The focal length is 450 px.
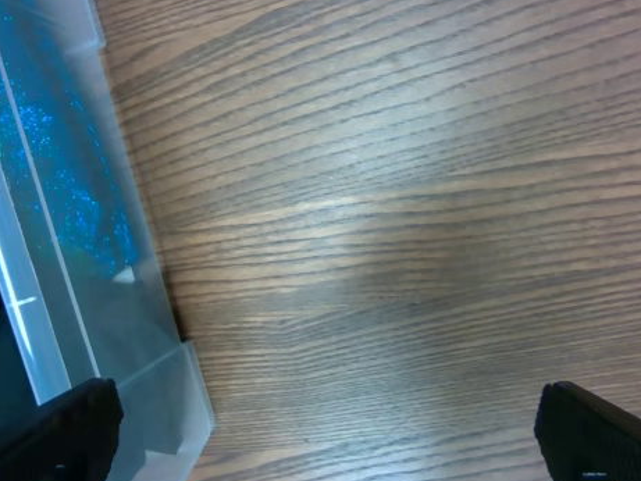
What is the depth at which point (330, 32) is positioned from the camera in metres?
0.271

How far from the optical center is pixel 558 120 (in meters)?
0.255

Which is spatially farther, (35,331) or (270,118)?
(270,118)

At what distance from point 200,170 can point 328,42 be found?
0.114m

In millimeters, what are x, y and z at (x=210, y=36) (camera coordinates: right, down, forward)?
(-69, -129, 285)

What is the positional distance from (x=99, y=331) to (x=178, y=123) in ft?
0.485

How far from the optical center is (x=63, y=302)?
18.8 cm

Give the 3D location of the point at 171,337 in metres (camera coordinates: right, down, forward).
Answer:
(-0.096, 0.063, 0.293)

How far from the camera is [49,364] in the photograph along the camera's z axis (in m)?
0.174

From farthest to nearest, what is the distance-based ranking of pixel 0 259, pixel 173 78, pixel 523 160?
1. pixel 173 78
2. pixel 523 160
3. pixel 0 259

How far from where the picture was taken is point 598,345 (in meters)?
0.268

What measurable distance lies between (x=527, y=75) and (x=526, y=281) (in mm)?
121

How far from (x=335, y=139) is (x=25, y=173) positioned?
16.4cm

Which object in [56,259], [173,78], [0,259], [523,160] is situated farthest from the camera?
[173,78]

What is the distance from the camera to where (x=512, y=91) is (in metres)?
0.258

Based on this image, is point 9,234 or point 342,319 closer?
point 9,234

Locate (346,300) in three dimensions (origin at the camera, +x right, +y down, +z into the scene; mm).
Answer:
(17, 39, 292)

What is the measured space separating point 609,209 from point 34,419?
28.6cm

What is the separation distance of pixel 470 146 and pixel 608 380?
0.165 m

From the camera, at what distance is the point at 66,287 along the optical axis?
192 mm

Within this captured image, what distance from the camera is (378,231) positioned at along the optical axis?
28.2 cm

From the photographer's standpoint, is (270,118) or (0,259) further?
(270,118)

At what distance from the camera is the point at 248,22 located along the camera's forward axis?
0.279 meters
